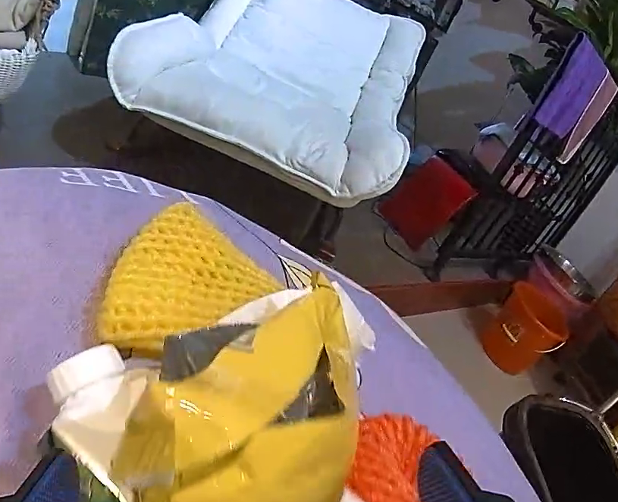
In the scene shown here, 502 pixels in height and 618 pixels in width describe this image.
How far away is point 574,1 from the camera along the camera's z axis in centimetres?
184.8

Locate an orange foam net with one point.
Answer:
[399,494]

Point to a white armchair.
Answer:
(277, 77)

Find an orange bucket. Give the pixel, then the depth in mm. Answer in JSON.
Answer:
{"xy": [524, 327], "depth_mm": 1551}

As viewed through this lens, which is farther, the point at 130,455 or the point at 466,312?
the point at 466,312

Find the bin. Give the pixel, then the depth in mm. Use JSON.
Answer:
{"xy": [573, 494], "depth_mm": 437}

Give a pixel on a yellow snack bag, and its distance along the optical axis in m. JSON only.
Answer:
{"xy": [247, 464], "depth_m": 0.098}

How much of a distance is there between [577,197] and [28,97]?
2411 mm

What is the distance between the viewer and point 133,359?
188 millimetres

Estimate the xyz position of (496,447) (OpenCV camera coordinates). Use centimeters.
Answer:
(12.8, 12.3, 27.1)

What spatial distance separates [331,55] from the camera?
159.5 centimetres

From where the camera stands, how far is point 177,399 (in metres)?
0.094

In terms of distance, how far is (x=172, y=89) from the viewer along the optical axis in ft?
3.284

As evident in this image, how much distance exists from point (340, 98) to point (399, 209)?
47.8 cm

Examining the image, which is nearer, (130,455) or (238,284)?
(130,455)

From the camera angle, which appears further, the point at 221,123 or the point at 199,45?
the point at 199,45

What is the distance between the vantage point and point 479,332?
1769 millimetres

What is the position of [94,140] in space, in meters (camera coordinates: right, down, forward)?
(-0.649, -0.363, 1.315)

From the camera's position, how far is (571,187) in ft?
6.662

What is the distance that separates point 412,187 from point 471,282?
0.426 meters

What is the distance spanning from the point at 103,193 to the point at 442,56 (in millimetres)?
2829

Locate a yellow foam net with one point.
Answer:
(171, 282)

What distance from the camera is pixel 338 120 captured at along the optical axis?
54.24 inches
